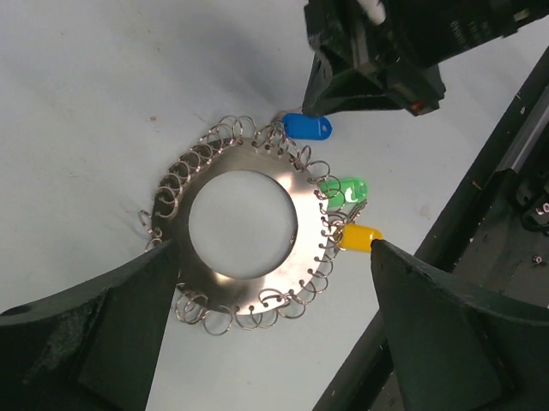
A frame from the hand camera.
Give the depth of point (111, 241) relative to the camera. Use cm. Roughly is fine. About 24 cm.
closest to cam between point (28, 73) and point (444, 88)? Point (444, 88) is in front.
Tell me if point (418, 271) is nearer to the camera than 5 cm. Write 1 for yes and 0 for no. 0
Need the closer of point (434, 183) and point (218, 117) to the camera. Point (218, 117), I think.
So how far is point (444, 88) from point (111, 241), in cm? Roughly is fine. The distance is about 24 cm.
Straight-line distance, point (536, 206) to point (218, 117), in cm? Roughly is fine. Around 34 cm, point to point.
Estimate the distance from the camera to point (536, 206). Use cm. Roughly is fine. That's 35 cm.
In three-dimensional space, how far apart are point (418, 271) and point (28, 73), in cm? Roughly is fine. 28 cm or so.
